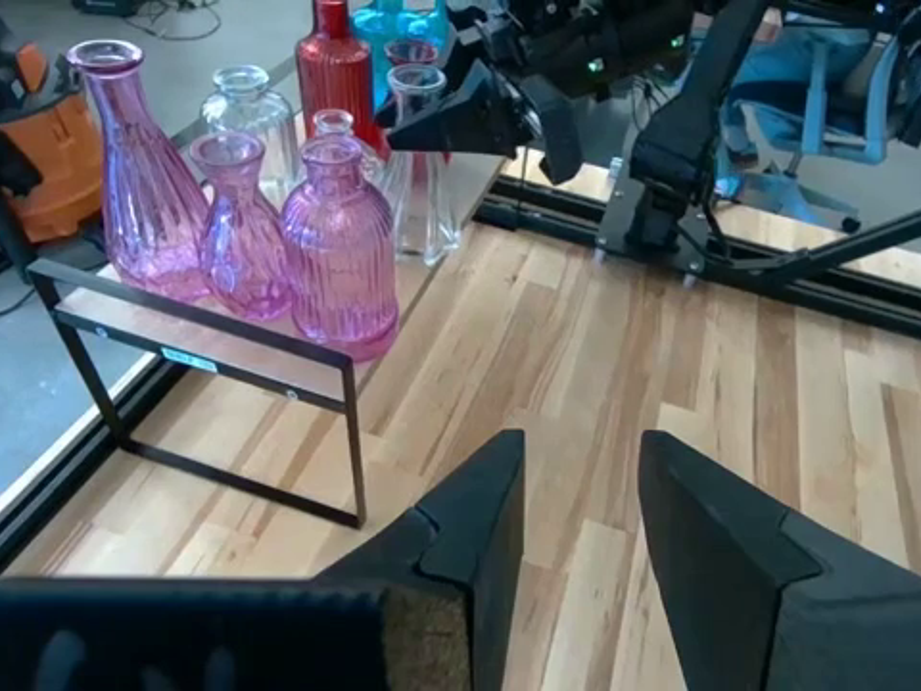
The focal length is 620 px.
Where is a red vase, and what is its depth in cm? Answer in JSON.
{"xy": [330, 54], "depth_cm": 47.1}
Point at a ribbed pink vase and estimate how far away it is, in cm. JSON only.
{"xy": [334, 212], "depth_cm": 32.6}
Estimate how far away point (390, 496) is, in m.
0.486
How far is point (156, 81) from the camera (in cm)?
263.8
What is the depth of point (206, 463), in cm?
48.4
